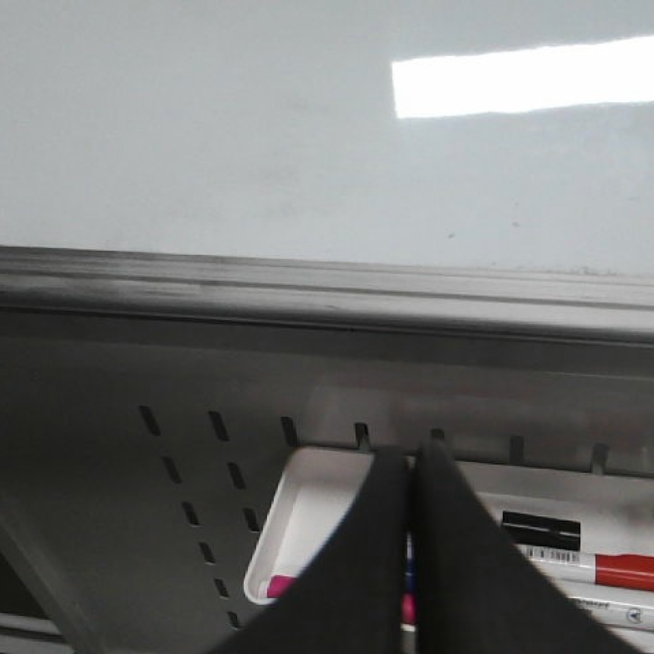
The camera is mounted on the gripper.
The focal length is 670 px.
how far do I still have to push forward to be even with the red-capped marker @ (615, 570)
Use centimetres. 15.5 cm
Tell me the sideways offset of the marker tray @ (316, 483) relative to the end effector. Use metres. Left by 0.051 m
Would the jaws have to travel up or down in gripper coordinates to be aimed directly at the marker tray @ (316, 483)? Down
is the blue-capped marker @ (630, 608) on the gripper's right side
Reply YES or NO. YES
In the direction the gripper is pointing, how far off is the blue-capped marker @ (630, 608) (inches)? 5.5 in
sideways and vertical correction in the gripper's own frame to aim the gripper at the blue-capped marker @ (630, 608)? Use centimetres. Right by 9.8 cm, then down by 16.2 cm
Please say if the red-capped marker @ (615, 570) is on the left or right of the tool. Right
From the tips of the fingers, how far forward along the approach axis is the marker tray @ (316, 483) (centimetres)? 20.5 cm
